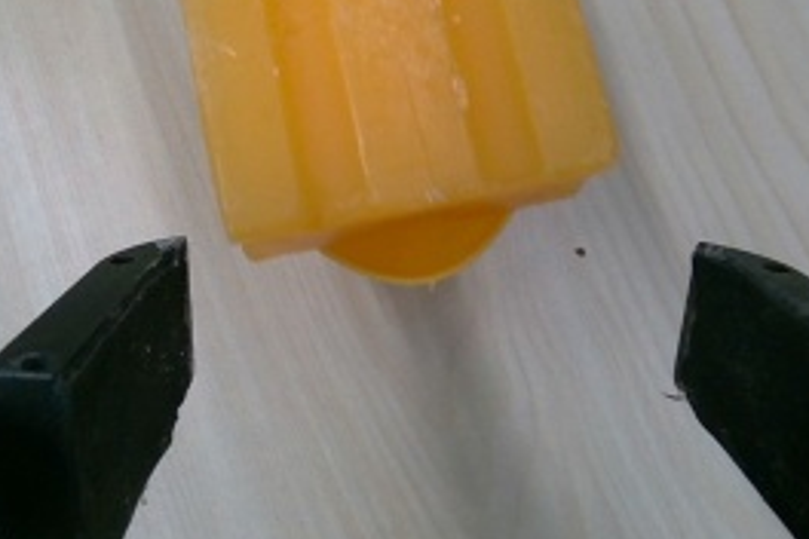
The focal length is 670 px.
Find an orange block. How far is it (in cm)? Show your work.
Location: (406, 108)
Edge pixels: (197, 87), (581, 22)
Span in the image = √((581 - 197)² + (87 - 22)²) = 389 px
Physical span ≈ 6.8 cm
Depth = focal length × physical span / span in the image = 670 × 6.8 / 389 = 11.7 cm
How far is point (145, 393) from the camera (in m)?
0.080
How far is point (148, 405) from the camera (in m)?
0.082
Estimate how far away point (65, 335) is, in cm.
6.9
